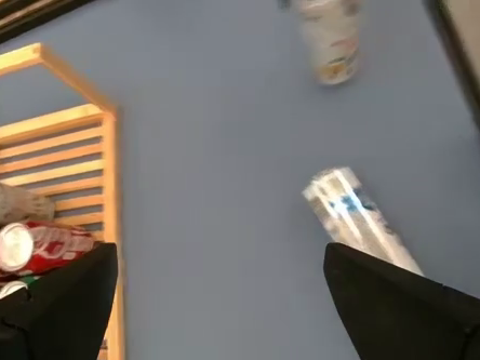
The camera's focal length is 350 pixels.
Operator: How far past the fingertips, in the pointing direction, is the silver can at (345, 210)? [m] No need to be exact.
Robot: About 0.23 m, forward only.
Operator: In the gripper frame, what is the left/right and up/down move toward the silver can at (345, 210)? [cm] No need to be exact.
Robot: It's 15 cm right and 8 cm down in the gripper's frame.
